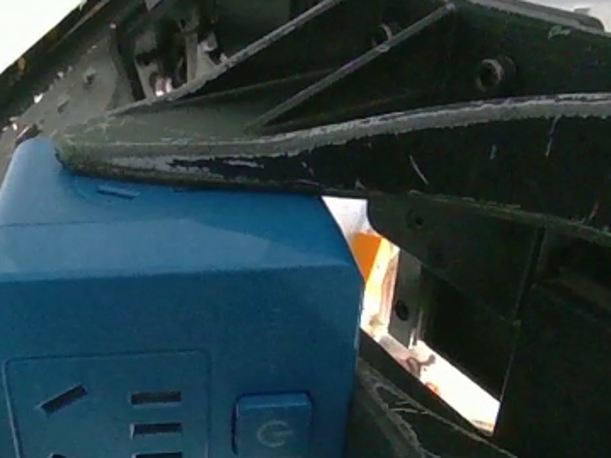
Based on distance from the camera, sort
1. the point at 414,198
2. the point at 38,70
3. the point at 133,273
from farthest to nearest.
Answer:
the point at 38,70, the point at 414,198, the point at 133,273

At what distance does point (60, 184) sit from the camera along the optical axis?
0.401ft

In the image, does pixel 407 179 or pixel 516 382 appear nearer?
pixel 407 179

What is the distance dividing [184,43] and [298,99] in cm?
32.2

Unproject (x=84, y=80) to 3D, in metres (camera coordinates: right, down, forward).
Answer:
(-0.117, -0.078, 0.376)

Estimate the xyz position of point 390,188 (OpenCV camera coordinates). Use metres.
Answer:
(0.013, -0.006, 0.121)

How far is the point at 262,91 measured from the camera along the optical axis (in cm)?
14.8

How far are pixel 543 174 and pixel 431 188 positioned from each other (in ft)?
0.053

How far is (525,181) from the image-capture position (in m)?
0.115

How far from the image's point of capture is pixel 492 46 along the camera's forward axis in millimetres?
139

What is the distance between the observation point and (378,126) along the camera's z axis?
0.119 meters

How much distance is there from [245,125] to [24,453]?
2.65 inches

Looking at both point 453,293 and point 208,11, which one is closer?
point 453,293

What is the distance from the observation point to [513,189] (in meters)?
0.116

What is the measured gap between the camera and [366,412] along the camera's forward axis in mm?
110

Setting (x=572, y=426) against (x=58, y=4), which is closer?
(x=572, y=426)

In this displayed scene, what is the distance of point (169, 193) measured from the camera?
123mm

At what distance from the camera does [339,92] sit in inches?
5.48

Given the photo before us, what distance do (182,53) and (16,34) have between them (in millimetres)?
125

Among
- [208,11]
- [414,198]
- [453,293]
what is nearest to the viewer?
[414,198]

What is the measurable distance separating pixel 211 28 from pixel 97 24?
92 mm

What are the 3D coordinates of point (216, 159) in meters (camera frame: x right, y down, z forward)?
(-0.015, -0.012, 0.123)

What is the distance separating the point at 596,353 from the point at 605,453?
2.0 cm
